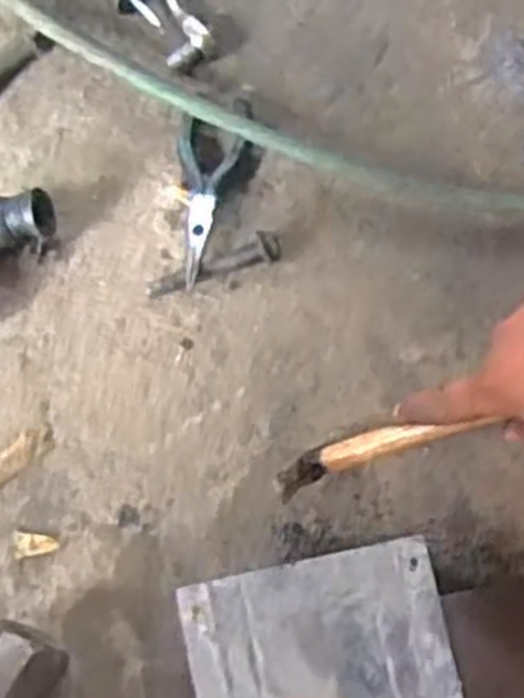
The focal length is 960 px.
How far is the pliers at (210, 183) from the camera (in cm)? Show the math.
Edge pixels: (185, 116), (191, 288)
Real span parallel to the image plane ≈ 12.8 cm
Span in pixels = √((191 - 185)² + (288 - 116)²) = 172 px
Depth = focal length × real span / span in pixels = 960 × 12.8 / 172 = 71.4 cm
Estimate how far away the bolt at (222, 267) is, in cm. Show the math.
Edge pixels: (149, 286), (280, 246)
Real span parallel to the image plane ≈ 10.0 cm
Span in pixels = √((280 - 149)² + (286 - 246)²) = 137 px
Depth = focal length × real span / span in pixels = 960 × 10.0 / 137 = 70.1 cm
